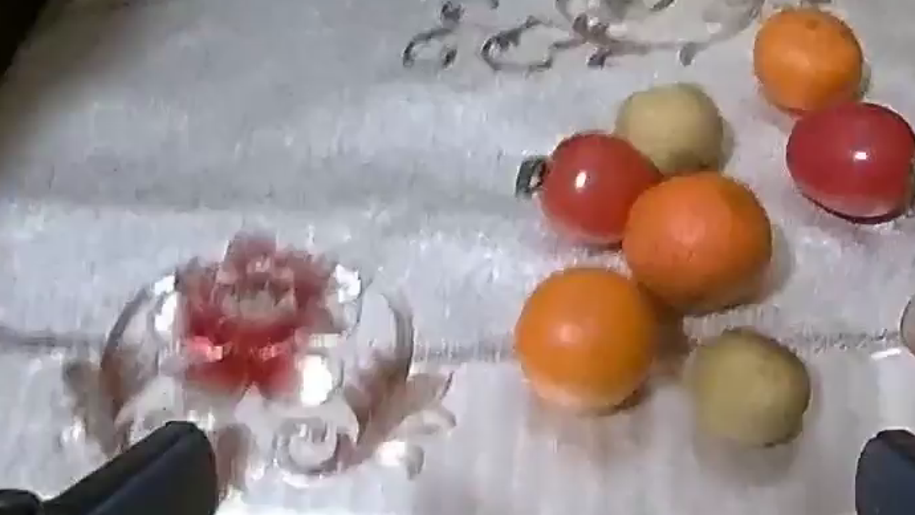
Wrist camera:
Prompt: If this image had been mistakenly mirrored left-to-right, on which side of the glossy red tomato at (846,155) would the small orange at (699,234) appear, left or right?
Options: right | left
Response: right

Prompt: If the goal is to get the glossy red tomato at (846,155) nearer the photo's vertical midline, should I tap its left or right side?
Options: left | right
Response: right

